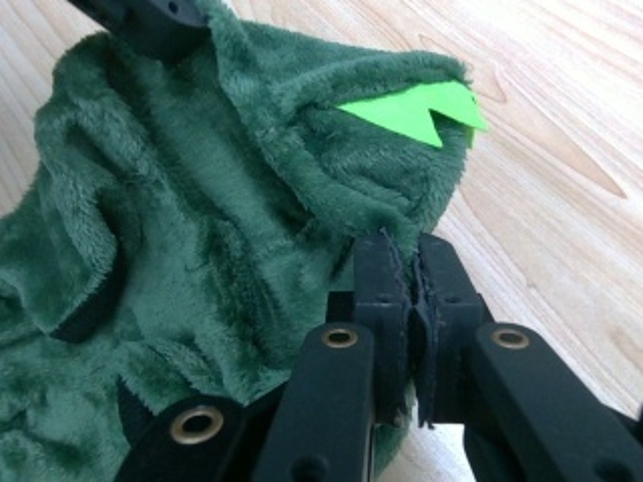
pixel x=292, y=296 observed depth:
0.122m
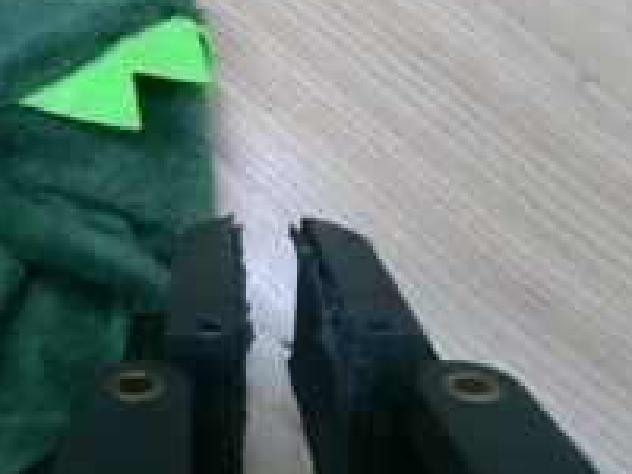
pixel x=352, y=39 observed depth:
0.158m
